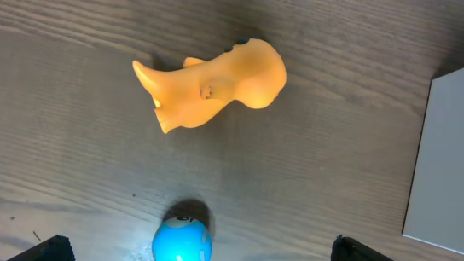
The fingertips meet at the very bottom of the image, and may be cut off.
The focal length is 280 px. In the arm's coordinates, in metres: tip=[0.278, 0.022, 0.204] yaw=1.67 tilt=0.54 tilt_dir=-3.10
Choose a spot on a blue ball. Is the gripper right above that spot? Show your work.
Blue ball: at (182, 240)
Where the gripper would land: (191, 201)
Gap right in the picture ≈ -0.008 m
Gap up in the picture ≈ -0.030 m
Picture right, in the arm's axes = (cos(yaw), sin(yaw)) = (cos(1.67), sin(1.67)) = (-0.099, 0.995)
Picture up, in the arm's axes = (-sin(yaw), cos(yaw)) = (-0.995, -0.099)
Move = gap right × picture right + gap up × picture up = -0.008 × (-0.099, 0.995) + (-0.030) × (-0.995, -0.099) = (0.031, -0.005) m
New position = tip + move = (0.278, 0.022) + (0.031, -0.005) = (0.309, 0.017) m
Length of the move = √(0.031² + (-0.005)²) = 0.031 m
Lined up (within 0.02 m)? 0.031 ≥ 0.02, so no
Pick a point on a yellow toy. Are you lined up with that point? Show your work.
Yellow toy: at (243, 77)
Where the gripper would land: (191, 201)
Gap right in the picture ≈ 0.047 m
Gap up in the picture ≈ 0.120 m
Picture right, in the arm's axes = (cos(yaw), sin(yaw)) = (cos(1.67), sin(1.67)) = (-0.099, 0.995)
Picture up, in the arm's axes = (-sin(yaw), cos(yaw)) = (-0.995, -0.099)
Move = gap right × picture right + gap up × picture up = 0.047 × (-0.099, 0.995) + 0.120 × (-0.995, -0.099) = (-0.124, 0.035) m
New position = tip + move = (0.278, 0.022) + (-0.124, 0.035) = (0.154, 0.057) m
Length of the move = √((-0.124)² + 0.035²) = 0.129 m
Lined up (within 0.02 m)? 0.129 ≥ 0.02, so no
